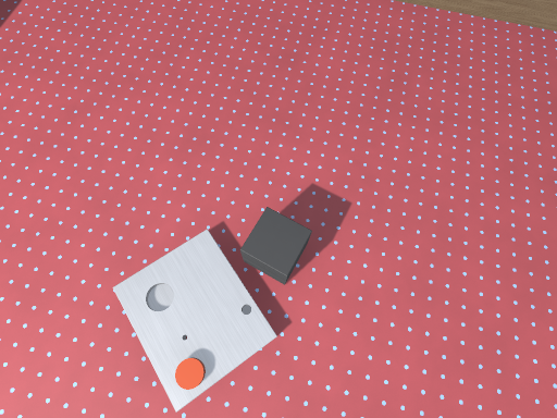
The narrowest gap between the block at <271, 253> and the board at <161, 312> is 1.3 centimeters.
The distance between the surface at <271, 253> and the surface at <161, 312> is 11.4 centimeters.
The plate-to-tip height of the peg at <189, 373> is 0.8 centimeters.
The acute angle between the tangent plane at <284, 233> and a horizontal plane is 0°.
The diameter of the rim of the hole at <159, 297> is 2.5 centimeters.
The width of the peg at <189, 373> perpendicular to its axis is 2.3 centimeters.
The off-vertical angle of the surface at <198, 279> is 90°.
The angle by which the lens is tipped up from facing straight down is 22°.
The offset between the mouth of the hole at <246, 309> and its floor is 0.9 centimeters.
